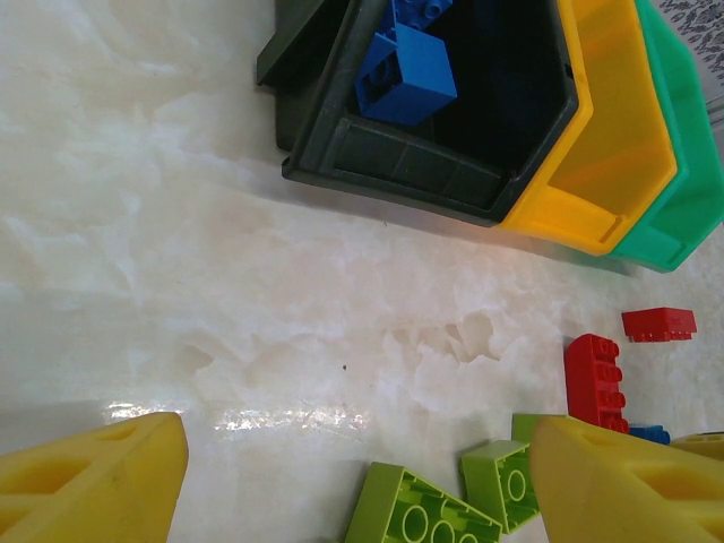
Prompt: If x runs from the photo's left edge rightward, is the green lego located at <401, 508>'s x minus the red lego located at <596, 402>'s x positive?
Response: no

Prompt: In image terms, which way, right or left, should the gripper shift to go from the green lego located at <401, 508> over to the red lego located at <596, 402>?
Response: right

Prompt: Assuming the green lego located at <401, 508> and the red lego located at <596, 402> were identical in real size, which would cover fewer pixels, the green lego located at <401, 508> or the red lego located at <596, 402>?
Response: the red lego

Prompt: Moving at the same steady speed straight from the camera, which could the gripper reach last, the red lego located at <596, 402> or the green lego located at <401, 508>?
Response: the red lego

